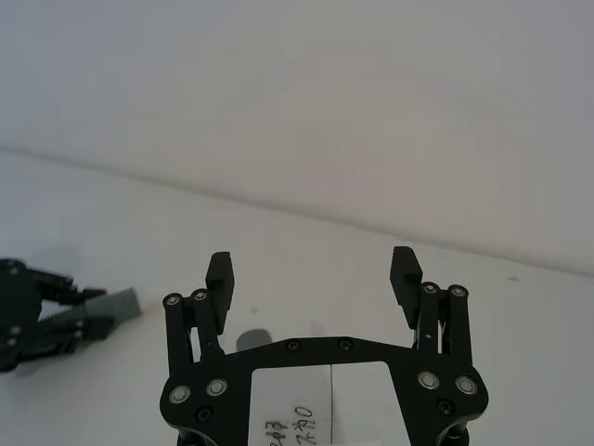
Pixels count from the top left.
### which of the spot at (53, 371) and the spot at (280, 141) does the camera see from farther away
The spot at (280, 141).

### Tell me whether the spot at (108, 233) is closer to the camera than the spot at (427, 55).
No.

### Q: distance between the spot at (108, 233) and the spot at (427, 55), in inches?
16.1 inches.

### In this picture, how far from the camera is the spot at (213, 94), in inches?
17.7 inches.

### What is the depth value of the spot at (548, 362), in inches?
12.8 inches.

### From this vantage point, how far off is the spot at (566, 202), in inches?
15.9 inches.

